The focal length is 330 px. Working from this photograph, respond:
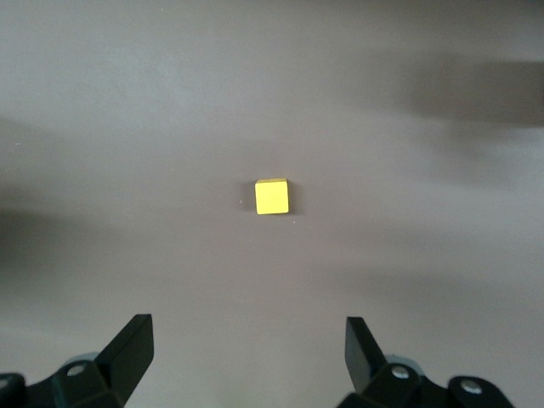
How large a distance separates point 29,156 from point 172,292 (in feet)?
1.146

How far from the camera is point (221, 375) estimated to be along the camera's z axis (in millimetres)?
625

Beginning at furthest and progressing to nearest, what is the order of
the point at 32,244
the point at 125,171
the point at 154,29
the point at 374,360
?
the point at 32,244, the point at 125,171, the point at 154,29, the point at 374,360

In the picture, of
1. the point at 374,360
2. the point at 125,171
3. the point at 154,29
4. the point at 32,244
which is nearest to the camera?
the point at 374,360

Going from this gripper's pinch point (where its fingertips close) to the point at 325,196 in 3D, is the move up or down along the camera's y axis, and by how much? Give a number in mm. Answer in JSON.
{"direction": "up", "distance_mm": 74}

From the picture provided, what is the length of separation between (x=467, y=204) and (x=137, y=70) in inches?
23.04

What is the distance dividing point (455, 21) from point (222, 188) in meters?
0.443

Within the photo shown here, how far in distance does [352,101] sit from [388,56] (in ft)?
0.282

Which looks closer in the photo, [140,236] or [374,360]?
[374,360]

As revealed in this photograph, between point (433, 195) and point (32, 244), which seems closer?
point (433, 195)

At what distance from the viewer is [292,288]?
583 millimetres

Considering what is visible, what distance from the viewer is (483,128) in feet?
1.684

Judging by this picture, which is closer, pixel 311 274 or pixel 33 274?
pixel 311 274

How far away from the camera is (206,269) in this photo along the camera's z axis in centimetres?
59.0

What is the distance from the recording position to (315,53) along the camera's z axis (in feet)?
1.681

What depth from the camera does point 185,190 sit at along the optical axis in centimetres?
56.7

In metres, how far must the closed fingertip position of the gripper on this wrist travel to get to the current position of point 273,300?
0.440

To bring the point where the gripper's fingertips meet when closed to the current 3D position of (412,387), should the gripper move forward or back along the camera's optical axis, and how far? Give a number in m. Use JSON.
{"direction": "back", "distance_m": 0.066}

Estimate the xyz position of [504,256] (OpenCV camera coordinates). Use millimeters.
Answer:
(385, 85, 545)

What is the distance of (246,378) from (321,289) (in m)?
0.230

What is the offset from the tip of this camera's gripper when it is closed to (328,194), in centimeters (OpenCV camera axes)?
(10.1, -7.8, 38.6)

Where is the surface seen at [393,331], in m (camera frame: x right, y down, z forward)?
(0.212, 0.226, 0.582)

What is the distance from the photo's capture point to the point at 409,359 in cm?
58.4

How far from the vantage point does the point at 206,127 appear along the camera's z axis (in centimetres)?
54.5

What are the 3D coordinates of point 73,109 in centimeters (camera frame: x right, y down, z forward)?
(-34.2, -16.4, 55.6)

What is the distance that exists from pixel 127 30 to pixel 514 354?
856 mm

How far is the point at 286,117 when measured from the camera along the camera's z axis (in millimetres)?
533
